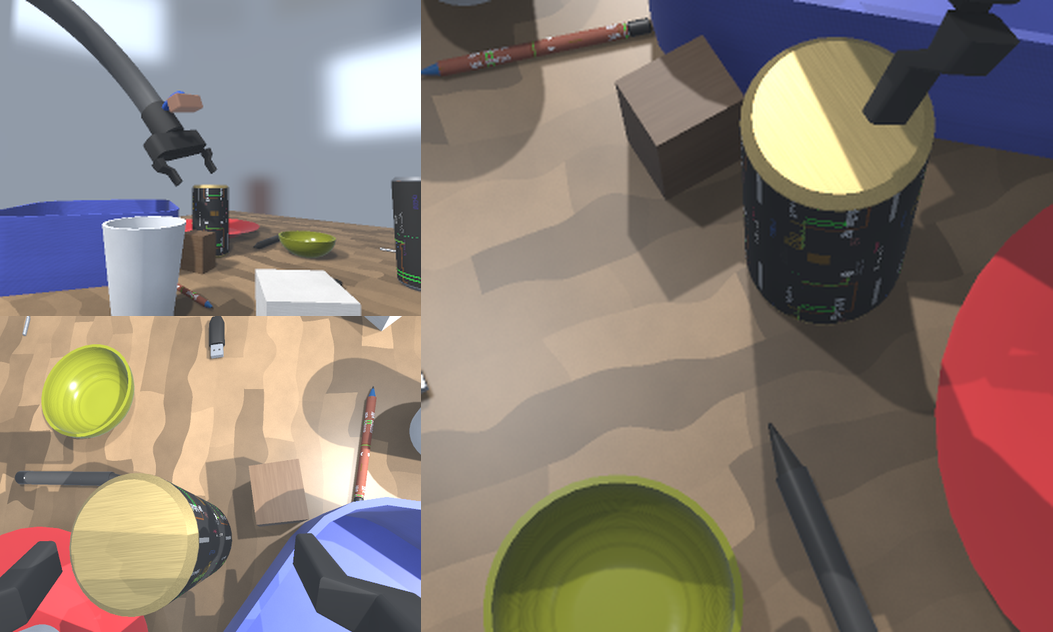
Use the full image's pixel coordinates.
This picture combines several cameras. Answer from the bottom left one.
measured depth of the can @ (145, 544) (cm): 12.7
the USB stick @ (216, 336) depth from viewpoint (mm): 271
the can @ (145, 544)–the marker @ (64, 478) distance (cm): 18.3
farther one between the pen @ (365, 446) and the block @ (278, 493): pen
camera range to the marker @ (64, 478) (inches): 10.6
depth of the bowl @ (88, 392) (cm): 29.7
